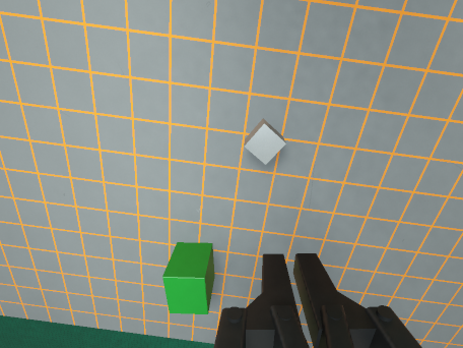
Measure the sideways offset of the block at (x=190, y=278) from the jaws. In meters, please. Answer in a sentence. The horizontal offset in the image from the tool tip to the block at (x=190, y=278) is 0.062m to the left.
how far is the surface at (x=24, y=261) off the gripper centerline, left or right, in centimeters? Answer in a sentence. The horizontal offset in the image from the tool tip to the surface at (x=24, y=261) is 26.8cm to the left.
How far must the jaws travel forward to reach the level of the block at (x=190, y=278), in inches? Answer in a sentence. In the gripper's forward direction, the gap from the tips to the block at (x=190, y=278) measures 3.4in.
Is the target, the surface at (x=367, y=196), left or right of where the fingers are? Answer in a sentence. Horizontally, the surface at (x=367, y=196) is offset from the gripper to the right.
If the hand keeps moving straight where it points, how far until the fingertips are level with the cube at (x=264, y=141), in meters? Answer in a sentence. Along where the gripper points, the separation between its tips and the cube at (x=264, y=141) is 0.115m.
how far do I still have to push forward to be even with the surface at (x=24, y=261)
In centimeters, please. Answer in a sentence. Only counting the approach direction, the surface at (x=24, y=261) is forward of the fingertip plane by 14.8cm.
